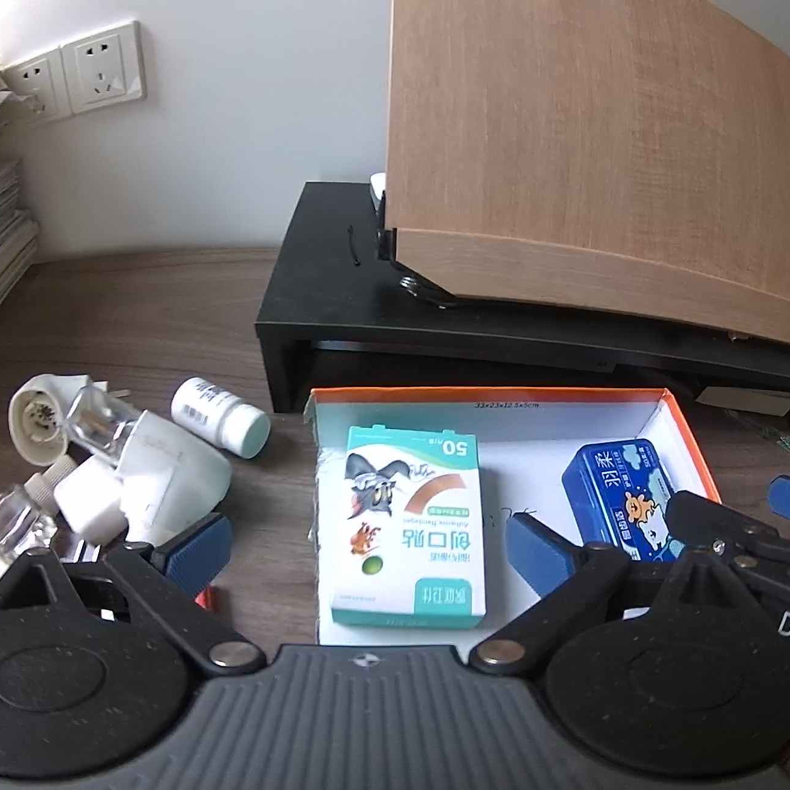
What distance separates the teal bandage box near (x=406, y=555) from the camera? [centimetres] ~20.0 centimetres
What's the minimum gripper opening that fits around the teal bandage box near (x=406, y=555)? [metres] ~0.068 metres
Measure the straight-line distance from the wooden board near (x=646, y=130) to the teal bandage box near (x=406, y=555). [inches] ~11.6 inches
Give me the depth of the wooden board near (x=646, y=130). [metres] ~0.207 metres
